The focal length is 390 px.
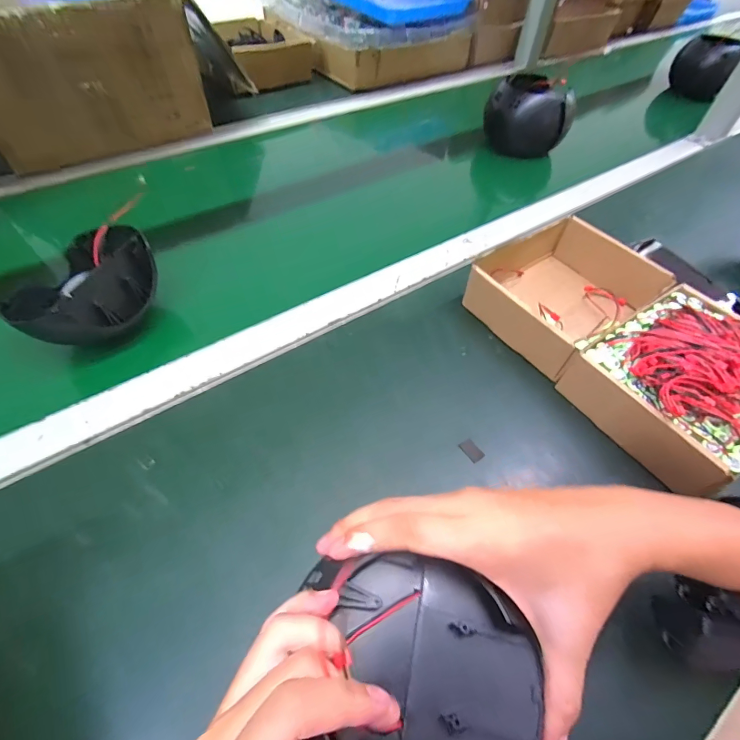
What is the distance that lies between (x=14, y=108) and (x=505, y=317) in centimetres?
66.9

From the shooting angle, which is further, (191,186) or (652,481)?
(191,186)

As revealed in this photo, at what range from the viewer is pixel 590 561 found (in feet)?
0.61

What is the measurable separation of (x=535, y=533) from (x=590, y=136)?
1601 millimetres

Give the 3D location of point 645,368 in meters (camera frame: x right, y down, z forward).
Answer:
(0.221, -0.001, 0.314)

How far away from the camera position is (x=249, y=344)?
39.0 cm

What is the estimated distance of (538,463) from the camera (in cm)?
32.9

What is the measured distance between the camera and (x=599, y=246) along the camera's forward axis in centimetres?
44.3

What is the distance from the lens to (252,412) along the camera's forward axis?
1.135ft

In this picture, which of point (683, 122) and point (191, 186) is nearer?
point (191, 186)

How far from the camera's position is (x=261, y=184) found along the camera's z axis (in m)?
0.82

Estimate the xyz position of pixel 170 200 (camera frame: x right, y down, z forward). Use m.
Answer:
(-0.381, -0.324, 0.745)

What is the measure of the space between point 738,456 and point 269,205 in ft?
2.80

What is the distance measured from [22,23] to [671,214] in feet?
3.00

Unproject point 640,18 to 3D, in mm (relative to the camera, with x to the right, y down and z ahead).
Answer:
(775, -1006, 1119)

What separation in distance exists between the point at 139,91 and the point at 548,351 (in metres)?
0.66

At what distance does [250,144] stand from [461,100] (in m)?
0.48

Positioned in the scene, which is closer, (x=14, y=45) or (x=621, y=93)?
(x=14, y=45)

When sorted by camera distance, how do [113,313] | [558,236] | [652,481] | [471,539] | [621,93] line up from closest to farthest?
[471,539] → [652,481] → [113,313] → [558,236] → [621,93]

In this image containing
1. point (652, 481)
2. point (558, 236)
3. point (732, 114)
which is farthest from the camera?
point (732, 114)

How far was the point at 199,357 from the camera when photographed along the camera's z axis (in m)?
0.38

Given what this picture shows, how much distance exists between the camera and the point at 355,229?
924 mm

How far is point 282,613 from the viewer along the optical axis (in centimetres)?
17.6
